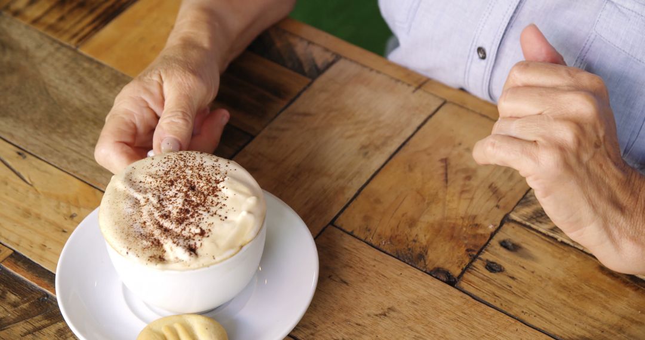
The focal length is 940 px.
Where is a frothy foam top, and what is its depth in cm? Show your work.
Pixel: (181, 210)
Endpoints: (98, 217), (265, 204)
Span in pixels = √((265 − 98)² + (217 − 204)²) = 168 px
Real span ≈ 10.2 cm
Depth = focal length × real span ÷ span in pixels = 940 × 10.2 ÷ 168 = 57.1 cm
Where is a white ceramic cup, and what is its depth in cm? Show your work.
Pixel: (191, 281)
Endpoints: (128, 289), (257, 268)
Span in pixels = √((257 − 128)² + (289 − 268)²) = 131 px
Real span ≈ 7.8 cm
Depth = focal length × real span ÷ span in pixels = 940 × 7.8 ÷ 131 = 56.0 cm
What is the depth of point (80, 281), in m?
0.601
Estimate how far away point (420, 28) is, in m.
0.805
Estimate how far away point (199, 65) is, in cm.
72.9
